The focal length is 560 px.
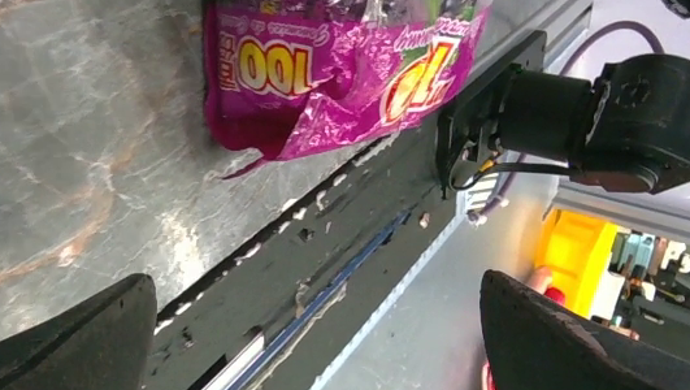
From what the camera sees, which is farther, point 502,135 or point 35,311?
point 502,135

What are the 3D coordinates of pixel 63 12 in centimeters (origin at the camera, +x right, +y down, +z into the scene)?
(-7.4, -4.8, 14.4)

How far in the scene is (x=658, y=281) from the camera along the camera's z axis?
1407mm

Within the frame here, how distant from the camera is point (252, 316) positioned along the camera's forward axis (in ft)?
0.832

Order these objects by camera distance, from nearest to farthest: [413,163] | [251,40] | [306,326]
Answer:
[251,40] → [306,326] → [413,163]

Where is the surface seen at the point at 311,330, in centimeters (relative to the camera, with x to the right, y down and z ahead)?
(-1.8, 7.3, 29.8)

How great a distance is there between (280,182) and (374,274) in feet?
0.416

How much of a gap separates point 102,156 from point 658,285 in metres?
1.515

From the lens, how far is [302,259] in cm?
27.8

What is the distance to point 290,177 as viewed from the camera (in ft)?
0.823

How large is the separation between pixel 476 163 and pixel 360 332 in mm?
158

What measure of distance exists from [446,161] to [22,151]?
28.4 cm

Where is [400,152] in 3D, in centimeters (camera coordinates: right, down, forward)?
(3.3, -2.5, 33.8)

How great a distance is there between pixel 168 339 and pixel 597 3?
641mm

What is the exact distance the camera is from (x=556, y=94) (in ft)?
1.332

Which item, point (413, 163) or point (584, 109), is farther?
point (584, 109)

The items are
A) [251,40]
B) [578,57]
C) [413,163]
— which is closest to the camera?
[251,40]

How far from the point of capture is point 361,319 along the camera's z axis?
34.9cm

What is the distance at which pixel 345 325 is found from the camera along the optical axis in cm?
33.2

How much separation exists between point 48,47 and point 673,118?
0.347 m

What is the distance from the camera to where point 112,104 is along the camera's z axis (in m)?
0.164

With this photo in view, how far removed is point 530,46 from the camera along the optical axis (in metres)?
0.473

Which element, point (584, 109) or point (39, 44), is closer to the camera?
point (39, 44)
